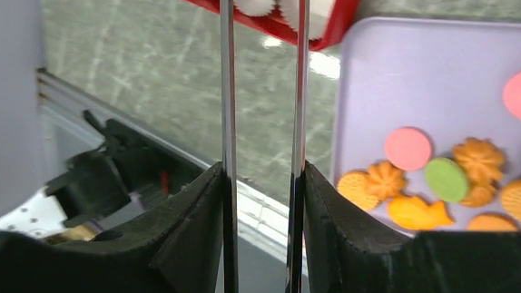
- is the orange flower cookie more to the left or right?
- Right.
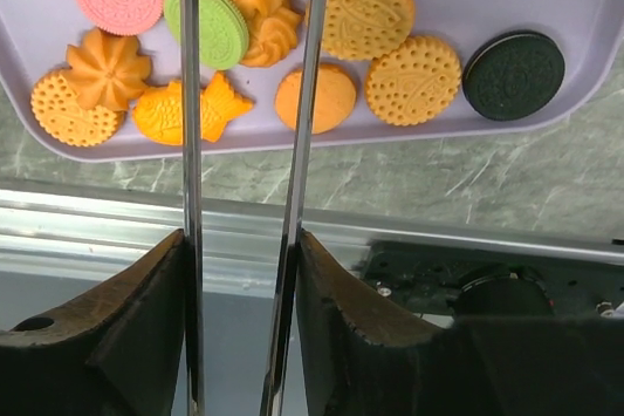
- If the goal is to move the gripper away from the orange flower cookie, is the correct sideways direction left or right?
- Left.
